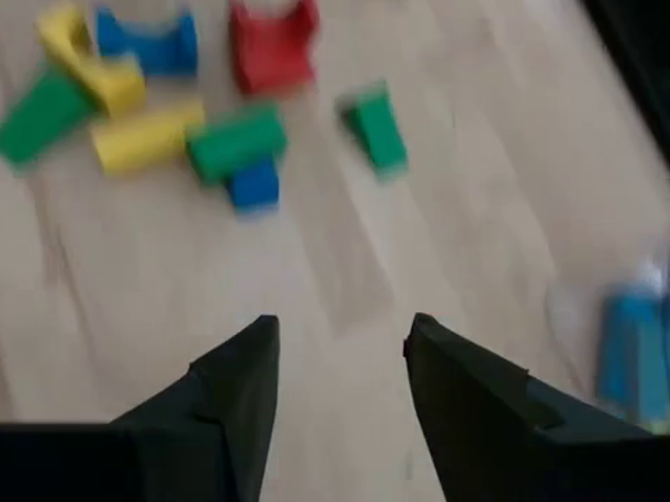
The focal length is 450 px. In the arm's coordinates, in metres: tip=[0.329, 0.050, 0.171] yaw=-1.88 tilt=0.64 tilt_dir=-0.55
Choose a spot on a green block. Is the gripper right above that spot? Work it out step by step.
Green block: pixel (229, 144)
Spot straight below the gripper: (273, 355)
Offset right in the picture ≈ -0.034 m
Offset up in the picture ≈ 0.126 m
Picture right, in the arm's axes = (cos(yaw), sin(yaw)) = (cos(-1.88), sin(-1.88)) = (-0.304, -0.953)
Picture up, in the arm's axes = (-sin(yaw), cos(yaw)) = (0.953, -0.304)
Move = offset right × picture right + offset up × picture up = -0.034 × (-0.304, -0.953) + 0.126 × (0.953, -0.304) = (0.130, -0.006) m
Goal = tip + move = (0.329, 0.050) + (0.130, -0.006) = (0.459, 0.044) m
Length of the move = √(0.130² + (-0.006)²) = 0.130 m
Lined up (within 0.02 m)? 0.130 ≥ 0.02, so no
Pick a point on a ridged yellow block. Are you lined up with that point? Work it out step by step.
Ridged yellow block: pixel (137, 141)
Spot straight below the gripper: (273, 355)
Offset right in the picture ≈ -0.090 m
Offset up in the picture ≈ 0.129 m
Picture right, in the arm's axes = (cos(yaw), sin(yaw)) = (cos(-1.88), sin(-1.88)) = (-0.304, -0.953)
Picture up, in the arm's axes = (-sin(yaw), cos(yaw)) = (0.953, -0.304)
Move = offset right × picture right + offset up × picture up = -0.090 × (-0.304, -0.953) + 0.129 × (0.953, -0.304) = (0.150, 0.047) m
Goal = tip + move = (0.329, 0.050) + (0.150, 0.047) = (0.479, 0.097) m
Length of the move = √(0.150² + 0.047²) = 0.157 m
Lined up (within 0.02 m)? 0.157 ≥ 0.02, so no
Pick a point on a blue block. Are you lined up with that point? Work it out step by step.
Blue block: pixel (165, 50)
Spot straight below the gripper: (273, 355)
Offset right in the picture ≈ -0.080 m
Offset up in the picture ≈ 0.197 m
Picture right, in the arm's axes = (cos(yaw), sin(yaw)) = (cos(-1.88), sin(-1.88)) = (-0.304, -0.953)
Picture up, in the arm's axes = (-sin(yaw), cos(yaw)) = (0.953, -0.304)
Move = offset right × picture right + offset up × picture up = -0.080 × (-0.304, -0.953) + 0.197 × (0.953, -0.304) = (0.212, 0.016) m
Goal = tip + move = (0.329, 0.050) + (0.212, 0.016) = (0.541, 0.066) m
Length of the move = √(0.212² + 0.016²) = 0.213 m
Lined up (within 0.02 m)? 0.213 ≥ 0.02, so no
